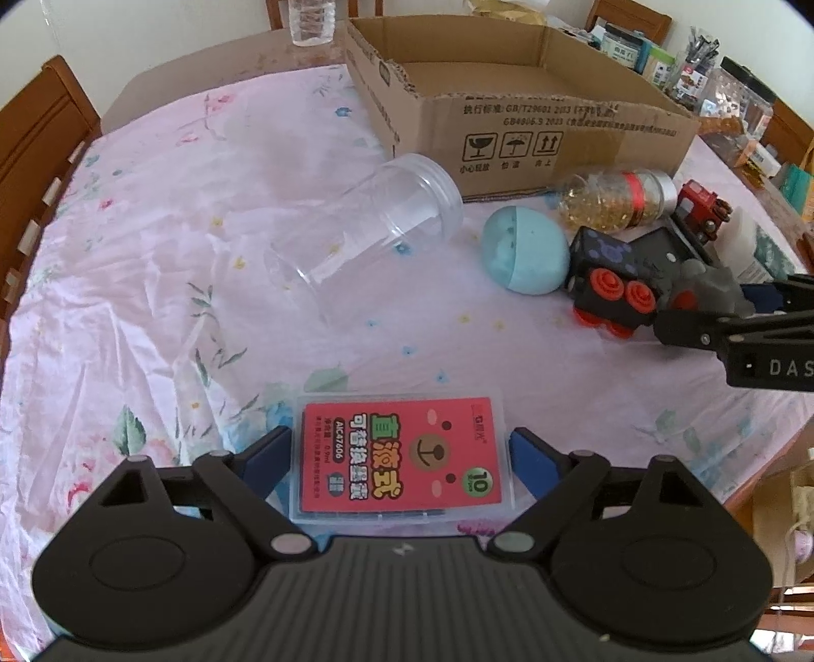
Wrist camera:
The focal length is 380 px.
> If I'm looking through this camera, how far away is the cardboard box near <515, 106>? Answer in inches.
Roughly 6.7 inches.
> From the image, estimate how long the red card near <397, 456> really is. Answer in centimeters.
Roughly 7.6 centimeters.
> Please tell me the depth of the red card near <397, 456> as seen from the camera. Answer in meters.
Roughly 0.140 meters.
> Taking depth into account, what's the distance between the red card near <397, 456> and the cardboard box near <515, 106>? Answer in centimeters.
Roughly 18.4 centimeters.
